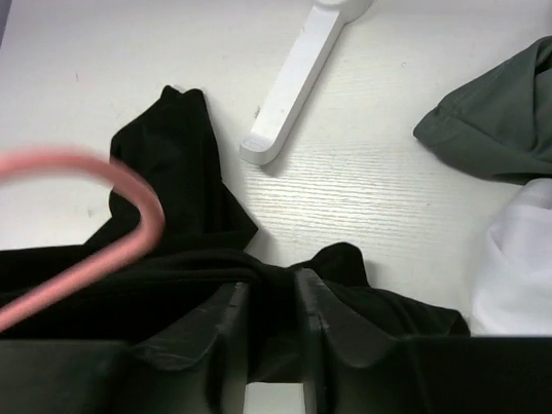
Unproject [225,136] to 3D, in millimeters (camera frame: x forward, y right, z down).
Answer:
(423, -52, -73)

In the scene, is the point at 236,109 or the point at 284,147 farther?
the point at 236,109

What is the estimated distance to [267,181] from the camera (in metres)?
0.391

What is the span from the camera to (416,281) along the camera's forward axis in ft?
1.037

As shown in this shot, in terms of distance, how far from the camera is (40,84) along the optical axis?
57.5cm

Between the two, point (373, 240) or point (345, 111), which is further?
point (345, 111)

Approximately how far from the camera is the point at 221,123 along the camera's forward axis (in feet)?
1.406

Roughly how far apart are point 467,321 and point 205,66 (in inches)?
14.33

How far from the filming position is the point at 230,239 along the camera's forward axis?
365 mm

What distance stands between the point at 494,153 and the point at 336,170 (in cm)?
12.6

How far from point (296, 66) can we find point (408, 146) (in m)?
0.129

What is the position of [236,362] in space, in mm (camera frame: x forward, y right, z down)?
(110, -11, 43)

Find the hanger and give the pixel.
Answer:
[103,171]

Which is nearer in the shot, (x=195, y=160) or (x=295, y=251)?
(x=295, y=251)

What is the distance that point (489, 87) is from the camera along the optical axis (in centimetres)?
30.4

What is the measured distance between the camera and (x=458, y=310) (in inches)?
11.76

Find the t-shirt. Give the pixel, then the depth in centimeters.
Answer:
[185,180], 39.2 centimeters

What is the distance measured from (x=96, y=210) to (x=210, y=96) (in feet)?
0.624

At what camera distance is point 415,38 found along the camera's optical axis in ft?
1.187

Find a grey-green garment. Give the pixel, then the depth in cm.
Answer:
(514, 108), 28.8 cm
